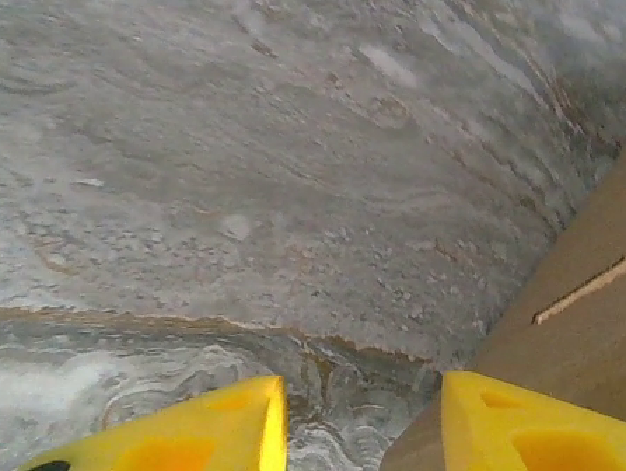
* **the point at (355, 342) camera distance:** 21.9 centimetres
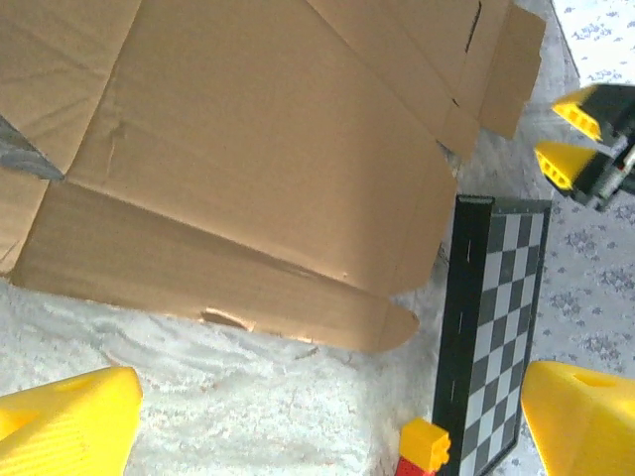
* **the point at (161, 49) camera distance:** 19.5 centimetres
